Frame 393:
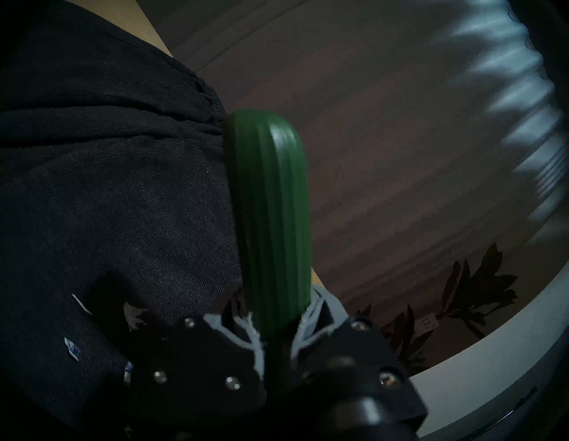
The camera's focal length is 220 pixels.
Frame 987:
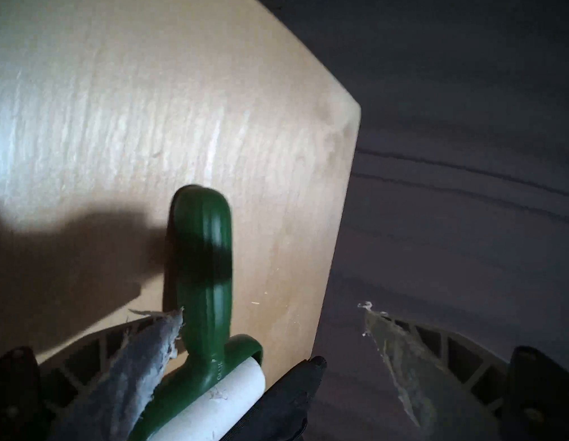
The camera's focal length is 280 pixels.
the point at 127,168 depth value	114 millimeters
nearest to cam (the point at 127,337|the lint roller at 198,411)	the point at 127,337
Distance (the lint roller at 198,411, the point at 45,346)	89 millimeters
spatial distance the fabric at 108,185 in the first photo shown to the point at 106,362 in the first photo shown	98 millimeters
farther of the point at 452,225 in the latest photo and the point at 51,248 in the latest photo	the point at 452,225 in the latest photo
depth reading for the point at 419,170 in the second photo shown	929 millimeters
